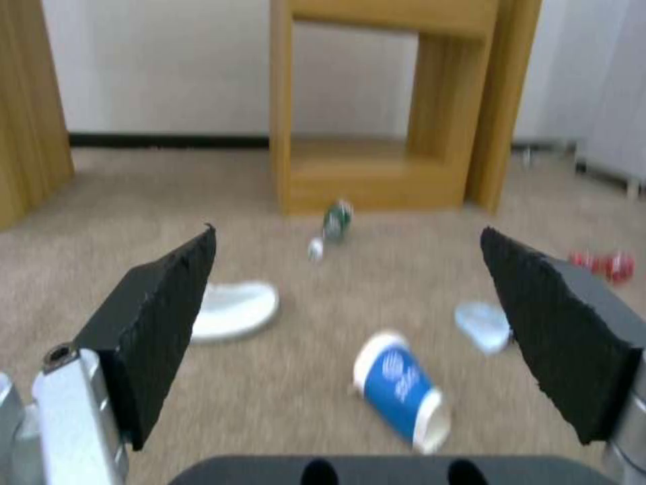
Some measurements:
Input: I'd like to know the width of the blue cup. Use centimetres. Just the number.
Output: 7.4
